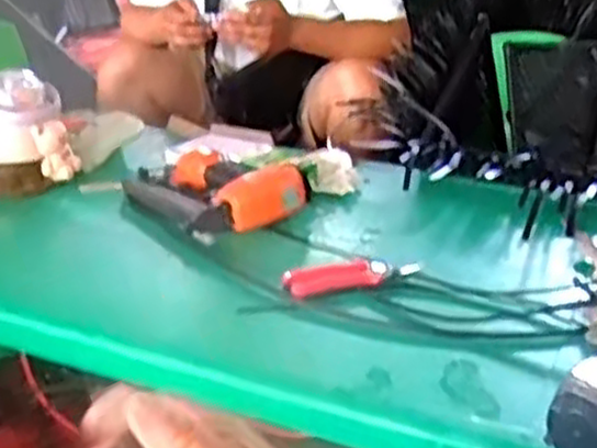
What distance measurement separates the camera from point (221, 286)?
87.8cm

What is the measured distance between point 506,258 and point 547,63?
959mm

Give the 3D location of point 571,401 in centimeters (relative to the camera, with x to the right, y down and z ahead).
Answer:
(19.2, 12.5, 59.3)

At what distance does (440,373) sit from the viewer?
2.435 feet

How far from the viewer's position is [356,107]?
4.232ft

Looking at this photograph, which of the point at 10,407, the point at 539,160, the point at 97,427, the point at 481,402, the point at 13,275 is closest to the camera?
the point at 97,427

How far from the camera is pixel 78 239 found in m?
1.034

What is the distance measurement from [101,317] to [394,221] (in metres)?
0.399

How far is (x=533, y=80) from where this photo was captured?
185.5 centimetres

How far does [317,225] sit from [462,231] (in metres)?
0.197

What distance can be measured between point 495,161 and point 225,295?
450 mm

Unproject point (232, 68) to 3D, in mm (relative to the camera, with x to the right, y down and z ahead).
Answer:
(-155, -363, 2003)

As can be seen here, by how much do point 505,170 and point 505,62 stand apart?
733mm

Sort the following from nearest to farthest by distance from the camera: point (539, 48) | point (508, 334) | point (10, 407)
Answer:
point (508, 334)
point (10, 407)
point (539, 48)

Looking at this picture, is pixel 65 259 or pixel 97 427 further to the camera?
pixel 65 259

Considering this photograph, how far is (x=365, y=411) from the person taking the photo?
0.697 metres

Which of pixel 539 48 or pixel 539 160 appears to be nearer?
pixel 539 160

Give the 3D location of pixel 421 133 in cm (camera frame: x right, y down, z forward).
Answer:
(17.4, -12.8, 119.4)

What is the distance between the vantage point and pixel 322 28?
1684mm

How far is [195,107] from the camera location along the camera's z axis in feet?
6.200

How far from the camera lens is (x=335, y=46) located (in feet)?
5.587

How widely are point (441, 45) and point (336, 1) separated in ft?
2.002

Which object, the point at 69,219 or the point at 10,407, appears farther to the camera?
the point at 10,407
